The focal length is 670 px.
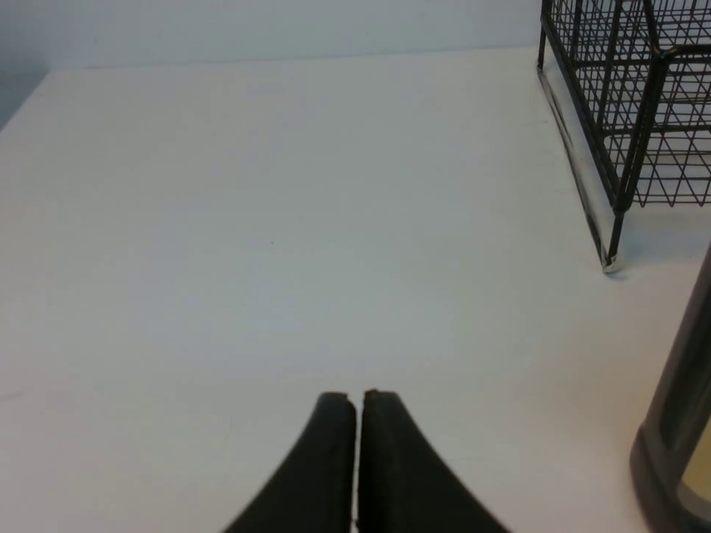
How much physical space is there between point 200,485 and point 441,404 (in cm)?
10.8

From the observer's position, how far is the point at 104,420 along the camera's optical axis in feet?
0.964

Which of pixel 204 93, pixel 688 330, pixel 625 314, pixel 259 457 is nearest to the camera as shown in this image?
pixel 688 330

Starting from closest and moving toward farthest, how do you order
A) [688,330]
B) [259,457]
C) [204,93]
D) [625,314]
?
1. [688,330]
2. [259,457]
3. [625,314]
4. [204,93]

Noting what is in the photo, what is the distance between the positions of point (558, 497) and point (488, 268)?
137mm

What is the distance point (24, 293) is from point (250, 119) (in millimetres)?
216

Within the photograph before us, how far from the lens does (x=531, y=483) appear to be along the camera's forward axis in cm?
26.5

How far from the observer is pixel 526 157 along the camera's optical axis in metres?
0.453

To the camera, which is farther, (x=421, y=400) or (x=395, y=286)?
(x=395, y=286)

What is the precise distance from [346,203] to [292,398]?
0.155m

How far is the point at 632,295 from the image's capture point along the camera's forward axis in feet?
1.138

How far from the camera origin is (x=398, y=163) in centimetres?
45.0

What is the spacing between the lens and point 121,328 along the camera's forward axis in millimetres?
337

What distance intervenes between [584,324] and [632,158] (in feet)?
0.269

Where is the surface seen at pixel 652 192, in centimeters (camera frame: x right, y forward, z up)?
(18.2, 41.5, 4.5)

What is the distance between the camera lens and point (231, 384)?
307mm

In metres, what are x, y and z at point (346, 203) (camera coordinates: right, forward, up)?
(-0.005, 0.417, 0.040)

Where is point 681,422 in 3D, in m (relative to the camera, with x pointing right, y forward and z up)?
(0.103, 0.213, -0.049)

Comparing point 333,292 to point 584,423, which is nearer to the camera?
point 584,423

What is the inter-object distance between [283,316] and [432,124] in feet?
0.717

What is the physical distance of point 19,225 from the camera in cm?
40.8

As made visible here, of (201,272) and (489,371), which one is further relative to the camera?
(201,272)

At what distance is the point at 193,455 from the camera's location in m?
0.278
